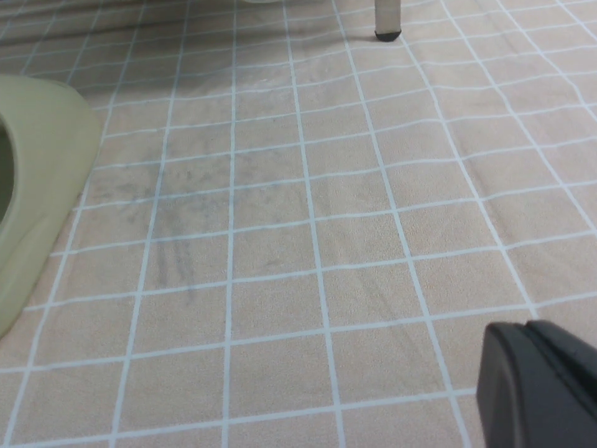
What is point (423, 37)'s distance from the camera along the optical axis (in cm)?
48.4

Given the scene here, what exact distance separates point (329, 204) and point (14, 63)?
0.374 m

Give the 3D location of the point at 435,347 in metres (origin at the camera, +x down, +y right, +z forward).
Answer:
(0.056, 0.063, 0.259)

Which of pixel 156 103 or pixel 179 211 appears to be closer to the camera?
pixel 179 211

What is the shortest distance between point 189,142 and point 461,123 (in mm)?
190

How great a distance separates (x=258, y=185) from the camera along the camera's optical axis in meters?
0.360

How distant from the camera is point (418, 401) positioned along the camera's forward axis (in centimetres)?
24.0

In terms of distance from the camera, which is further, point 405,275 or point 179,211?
point 179,211

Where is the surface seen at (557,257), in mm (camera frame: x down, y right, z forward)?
(17, 131, 290)

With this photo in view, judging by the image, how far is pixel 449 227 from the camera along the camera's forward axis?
31.5 cm

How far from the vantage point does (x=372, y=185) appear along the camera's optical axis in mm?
348

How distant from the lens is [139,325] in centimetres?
28.6

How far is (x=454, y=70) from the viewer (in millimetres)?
439

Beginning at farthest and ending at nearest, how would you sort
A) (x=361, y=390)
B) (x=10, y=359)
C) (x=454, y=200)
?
(x=454, y=200), (x=10, y=359), (x=361, y=390)

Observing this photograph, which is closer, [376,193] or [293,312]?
[293,312]

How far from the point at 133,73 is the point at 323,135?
0.666ft

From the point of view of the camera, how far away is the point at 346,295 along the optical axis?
28.7 centimetres

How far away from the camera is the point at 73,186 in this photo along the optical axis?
0.357 m

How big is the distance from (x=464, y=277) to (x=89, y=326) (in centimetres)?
19.4

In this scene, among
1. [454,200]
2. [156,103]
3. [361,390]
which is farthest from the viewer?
[156,103]

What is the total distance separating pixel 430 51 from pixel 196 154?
213 millimetres

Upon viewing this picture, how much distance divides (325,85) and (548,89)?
0.527ft

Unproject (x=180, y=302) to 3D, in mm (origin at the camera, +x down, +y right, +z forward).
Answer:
(42, -62, 295)
